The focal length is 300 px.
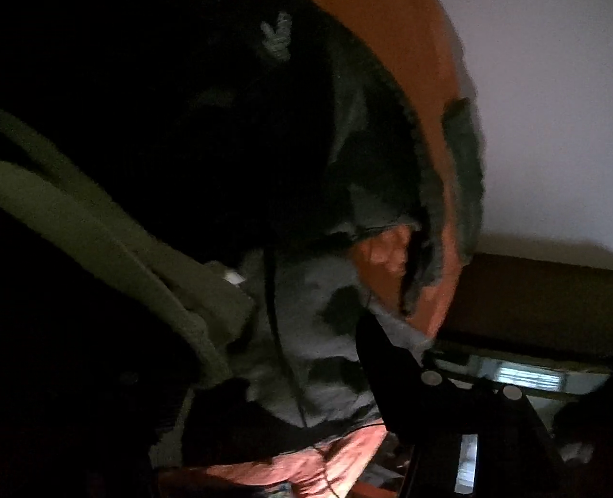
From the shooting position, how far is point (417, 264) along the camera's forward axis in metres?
0.554

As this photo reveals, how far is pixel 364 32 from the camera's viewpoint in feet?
1.159

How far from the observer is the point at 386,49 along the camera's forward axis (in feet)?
1.341

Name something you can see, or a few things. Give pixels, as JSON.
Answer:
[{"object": "orange tabletop", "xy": [358, 2]}, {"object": "pale embroidered leaf emblem", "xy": [277, 37]}, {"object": "lit screen-like strip", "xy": [528, 378]}, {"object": "white wall", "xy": [560, 98]}, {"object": "lighter olive ribbed hem", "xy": [56, 203]}, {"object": "dark green garment", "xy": [196, 118]}]

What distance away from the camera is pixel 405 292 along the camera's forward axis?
55.0 centimetres

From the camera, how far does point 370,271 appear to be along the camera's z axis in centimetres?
44.7

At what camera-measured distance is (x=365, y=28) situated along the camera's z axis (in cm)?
35.5
